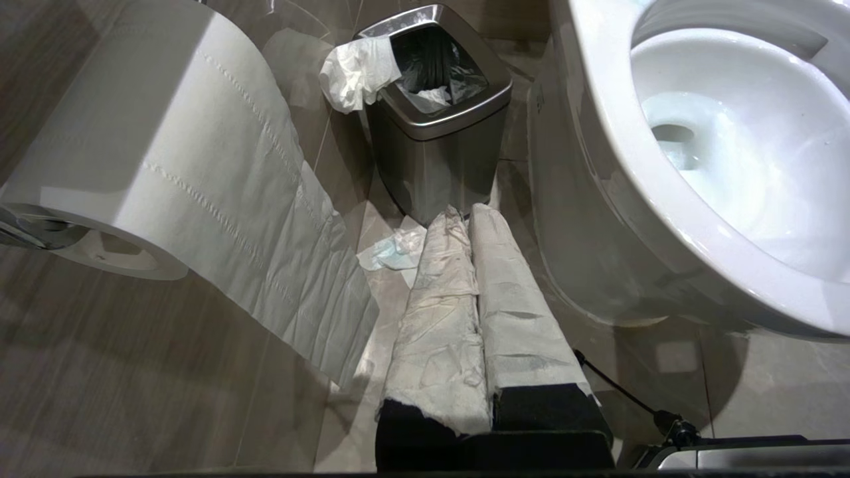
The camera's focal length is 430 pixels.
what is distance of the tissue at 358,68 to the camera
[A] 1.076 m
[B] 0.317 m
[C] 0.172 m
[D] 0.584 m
[D] 0.584 m
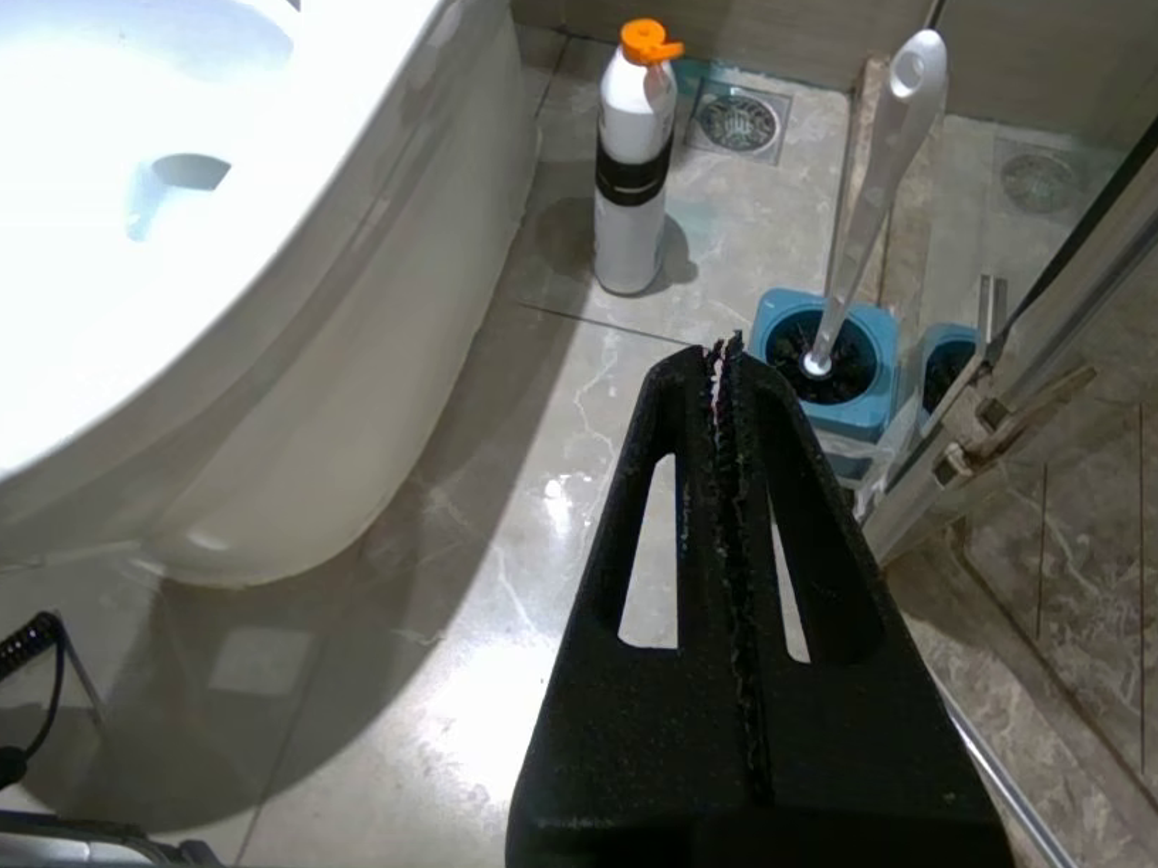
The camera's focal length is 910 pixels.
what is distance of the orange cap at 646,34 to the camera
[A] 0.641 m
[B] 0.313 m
[A] 0.641 m
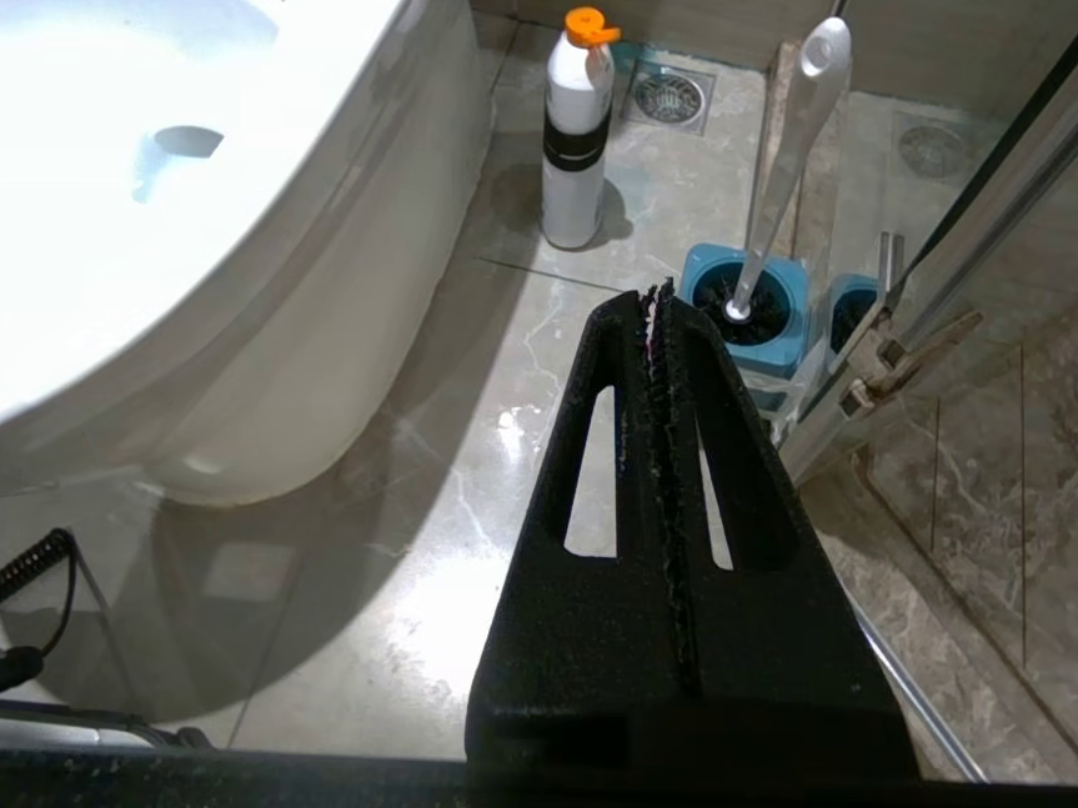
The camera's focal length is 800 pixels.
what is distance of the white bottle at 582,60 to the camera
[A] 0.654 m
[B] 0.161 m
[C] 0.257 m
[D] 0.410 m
[A] 0.654 m
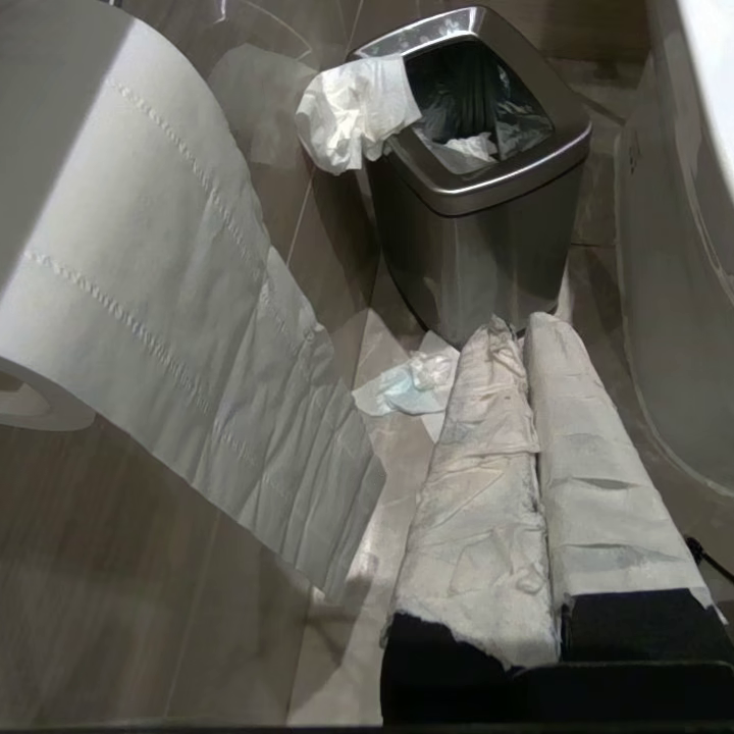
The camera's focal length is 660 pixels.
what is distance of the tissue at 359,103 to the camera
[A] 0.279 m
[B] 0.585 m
[B] 0.585 m
